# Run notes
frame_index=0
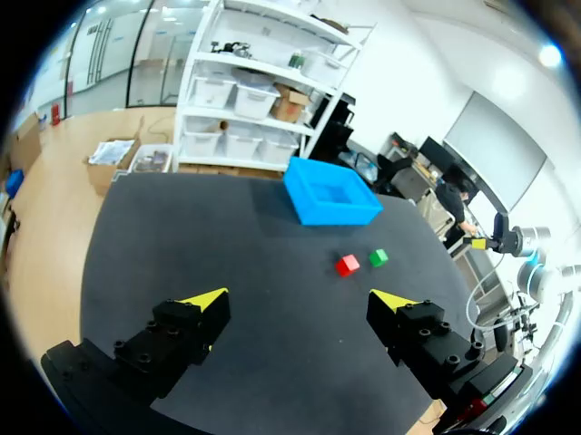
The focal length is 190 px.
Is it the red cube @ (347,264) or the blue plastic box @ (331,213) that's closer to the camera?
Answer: red cube
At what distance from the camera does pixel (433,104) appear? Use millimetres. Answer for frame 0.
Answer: 1970
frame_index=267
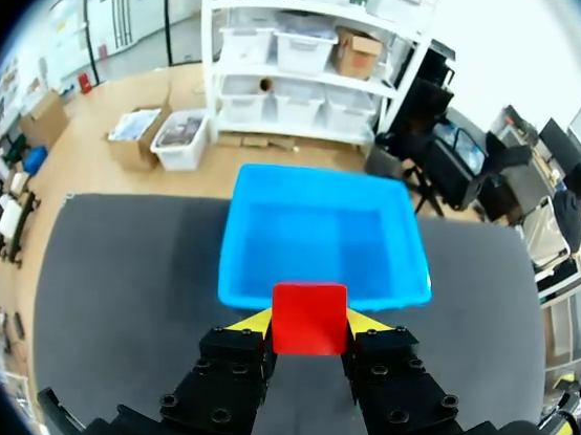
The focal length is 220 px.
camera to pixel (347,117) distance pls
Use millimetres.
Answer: 1238
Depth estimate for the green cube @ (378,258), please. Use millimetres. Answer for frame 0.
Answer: 407
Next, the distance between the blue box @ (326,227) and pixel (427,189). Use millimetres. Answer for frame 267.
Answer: 1215
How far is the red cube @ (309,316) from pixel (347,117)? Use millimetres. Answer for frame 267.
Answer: 1369
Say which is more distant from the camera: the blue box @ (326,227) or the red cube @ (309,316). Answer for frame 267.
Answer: blue box
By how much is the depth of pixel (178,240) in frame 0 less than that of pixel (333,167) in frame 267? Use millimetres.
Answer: 1133
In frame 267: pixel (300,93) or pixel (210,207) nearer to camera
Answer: pixel (210,207)
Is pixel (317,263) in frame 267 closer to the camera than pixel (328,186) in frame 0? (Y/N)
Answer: Y
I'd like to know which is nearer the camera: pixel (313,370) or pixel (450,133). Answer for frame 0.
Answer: pixel (313,370)
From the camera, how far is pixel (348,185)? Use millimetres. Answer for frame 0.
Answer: 575
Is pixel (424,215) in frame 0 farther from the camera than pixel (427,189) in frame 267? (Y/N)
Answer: Y
